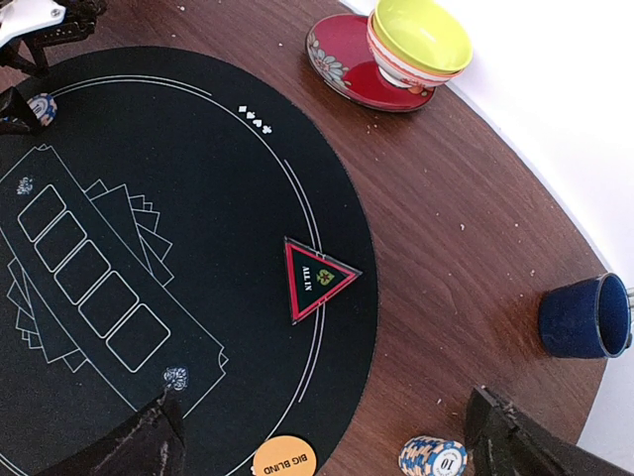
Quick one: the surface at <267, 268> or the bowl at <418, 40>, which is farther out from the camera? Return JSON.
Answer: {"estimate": "bowl at <418, 40>"}
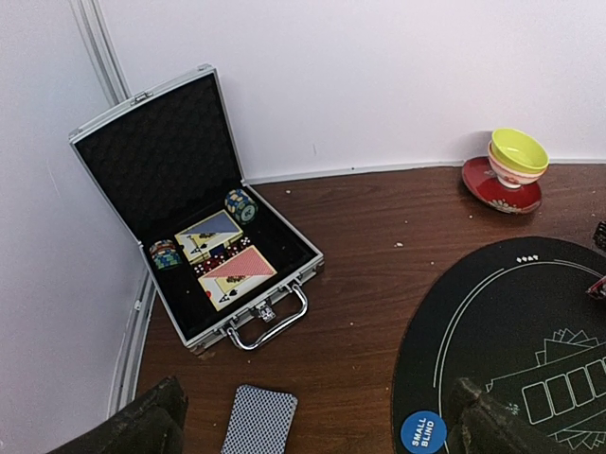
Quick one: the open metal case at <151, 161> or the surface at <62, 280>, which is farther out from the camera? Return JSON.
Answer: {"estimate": "open metal case at <151, 161>"}
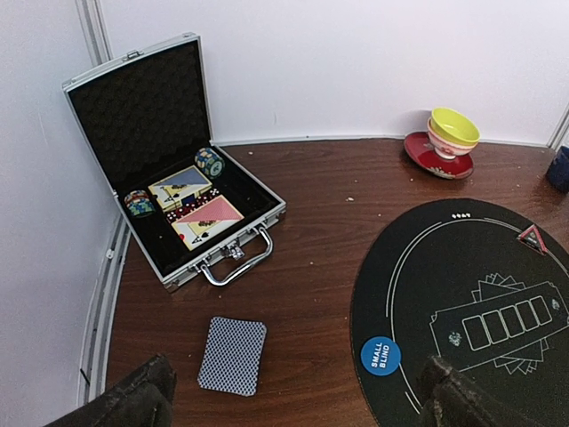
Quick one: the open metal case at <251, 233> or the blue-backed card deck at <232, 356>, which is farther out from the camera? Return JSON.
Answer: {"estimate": "open metal case"}
